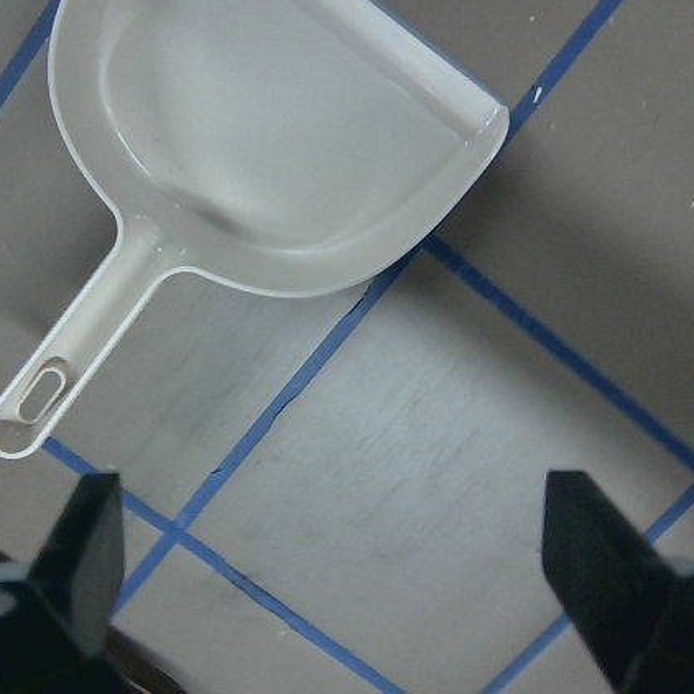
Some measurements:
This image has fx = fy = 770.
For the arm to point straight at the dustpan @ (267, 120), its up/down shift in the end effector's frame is 7.9 cm up.
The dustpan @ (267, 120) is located 30.2 cm from the end effector's fingertips.
